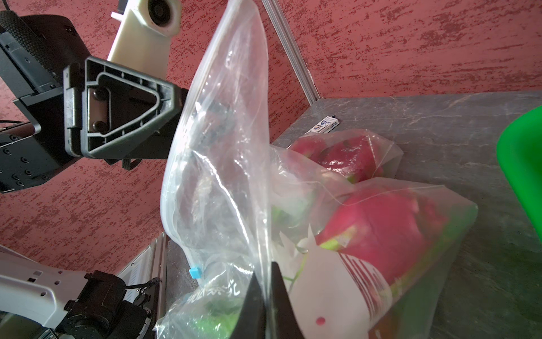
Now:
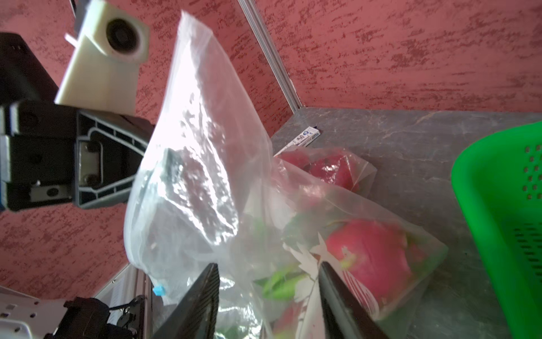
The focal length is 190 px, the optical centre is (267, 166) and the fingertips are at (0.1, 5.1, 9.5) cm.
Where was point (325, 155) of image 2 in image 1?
[345, 137]
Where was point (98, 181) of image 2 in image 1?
[106, 127]
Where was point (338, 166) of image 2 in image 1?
[359, 147]
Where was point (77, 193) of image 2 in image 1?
[86, 140]
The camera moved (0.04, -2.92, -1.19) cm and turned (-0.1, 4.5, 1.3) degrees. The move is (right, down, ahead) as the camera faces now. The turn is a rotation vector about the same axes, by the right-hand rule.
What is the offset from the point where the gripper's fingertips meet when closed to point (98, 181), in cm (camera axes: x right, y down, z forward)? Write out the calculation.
Match in image 1: (106, 127)
Lens distortion: small, but non-square pixels can throw off triangulation
Depth ≈ 13.5 cm
Right of the camera = (x - centre x) * depth / focal length = (98 - 267) * 13.5 / 190 = -12.0 cm
Down from the camera = (y - centre y) * depth / focal length = (181 - 166) * 13.5 / 190 = 1.1 cm
From the fingertips = (right, down, depth) - fingertips = (-12.0, 1.1, 13.5) - (0.1, 5.1, 9.5) = (-12.1, -4.0, 4.0) cm
Would the fingertips close on that exact spot? no
